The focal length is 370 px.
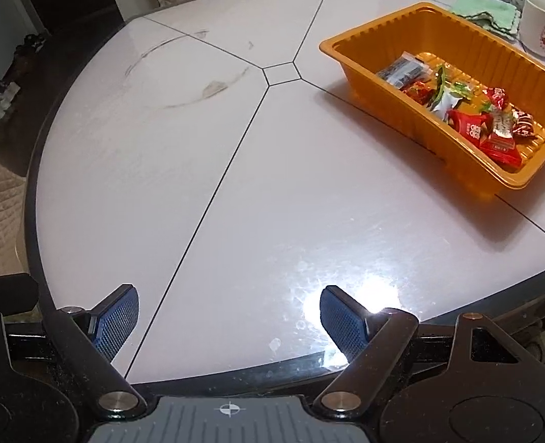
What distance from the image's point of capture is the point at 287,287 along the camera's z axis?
12.80 inches

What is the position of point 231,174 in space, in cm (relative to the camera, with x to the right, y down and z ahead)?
(-4.3, -5.0, 40.4)

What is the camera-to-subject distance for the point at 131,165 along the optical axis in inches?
17.12

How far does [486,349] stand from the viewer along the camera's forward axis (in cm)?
7.7

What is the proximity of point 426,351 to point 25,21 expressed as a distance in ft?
11.63

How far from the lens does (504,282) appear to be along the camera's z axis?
0.29m

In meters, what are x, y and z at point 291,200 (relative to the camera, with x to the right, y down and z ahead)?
(0.019, -0.020, 0.375)

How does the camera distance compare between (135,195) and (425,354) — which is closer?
(425,354)

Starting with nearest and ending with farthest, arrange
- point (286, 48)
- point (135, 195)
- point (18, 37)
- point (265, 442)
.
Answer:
1. point (265, 442)
2. point (135, 195)
3. point (286, 48)
4. point (18, 37)

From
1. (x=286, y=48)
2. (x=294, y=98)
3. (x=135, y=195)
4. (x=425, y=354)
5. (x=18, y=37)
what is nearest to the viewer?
(x=425, y=354)

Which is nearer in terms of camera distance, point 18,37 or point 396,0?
point 396,0

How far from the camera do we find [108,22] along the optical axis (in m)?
2.45

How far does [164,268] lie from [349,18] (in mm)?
500

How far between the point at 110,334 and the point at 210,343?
0.22 meters

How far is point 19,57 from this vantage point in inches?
87.77

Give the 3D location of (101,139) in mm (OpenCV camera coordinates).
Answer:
(-232, -110, 473)

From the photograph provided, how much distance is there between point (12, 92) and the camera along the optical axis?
2.00 meters

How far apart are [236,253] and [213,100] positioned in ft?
0.77

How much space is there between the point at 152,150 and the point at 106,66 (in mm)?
285

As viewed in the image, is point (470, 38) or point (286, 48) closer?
point (470, 38)

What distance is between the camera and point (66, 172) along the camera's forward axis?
0.45 metres

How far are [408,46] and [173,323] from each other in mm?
456

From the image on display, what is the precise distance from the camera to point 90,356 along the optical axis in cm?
6.8
